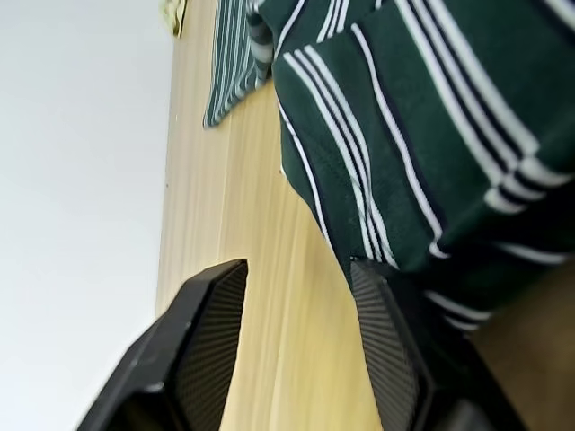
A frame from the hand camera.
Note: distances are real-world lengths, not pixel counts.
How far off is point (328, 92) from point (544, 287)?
I get 10.2 cm.

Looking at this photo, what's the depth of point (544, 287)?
Somewhere near 7.3 cm.

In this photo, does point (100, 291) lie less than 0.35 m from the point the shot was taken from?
no

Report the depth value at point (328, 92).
Maybe 11.7 cm.

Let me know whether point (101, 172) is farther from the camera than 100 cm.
no

